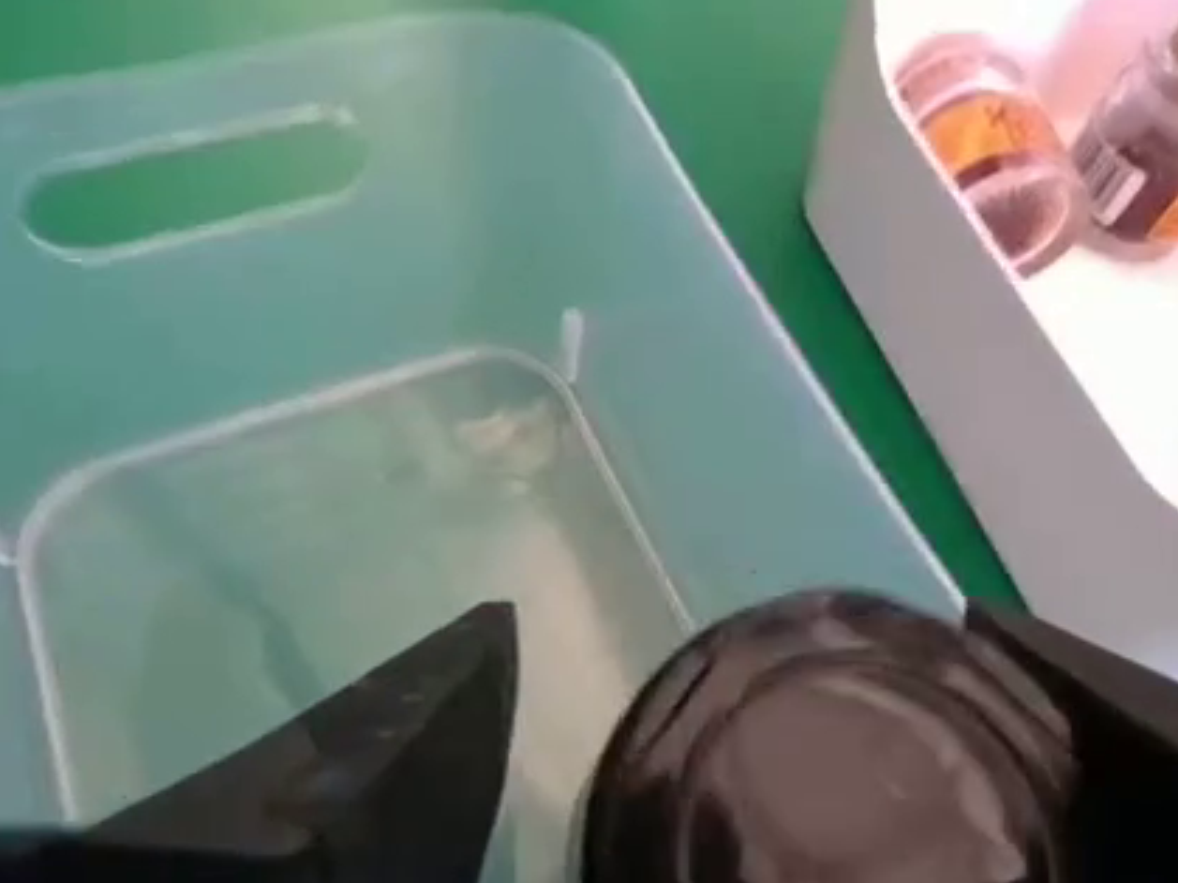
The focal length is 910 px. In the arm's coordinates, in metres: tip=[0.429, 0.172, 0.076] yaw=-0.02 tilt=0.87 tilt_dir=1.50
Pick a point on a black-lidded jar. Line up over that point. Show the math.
Black-lidded jar: pixel (830, 805)
Going straight down, the gripper lands at: (690, 780)
Gap right in the picture ≈ 0.001 m
Gap up in the picture ≈ -0.024 m
Picture right, in the arm's axes = (cos(yaw), sin(yaw)) = (cos(-0.02), sin(-0.02)) = (1.000, -0.020)
Picture up, in the arm's axes = (-sin(yaw), cos(yaw)) = (0.020, 1.000)
Move = gap right × picture right + gap up × picture up = 0.001 × (1.000, -0.020) + (-0.024) × (0.020, 1.000) = (0.001, -0.024) m
New position = tip + move = (0.429, 0.172) + (0.001, -0.024) = (0.430, 0.148) m
Length of the move = √(0.001² + (-0.024)²) = 0.024 m
Lined up before the move (within 0.02 m)? 0.024 ≥ 0.02, so no
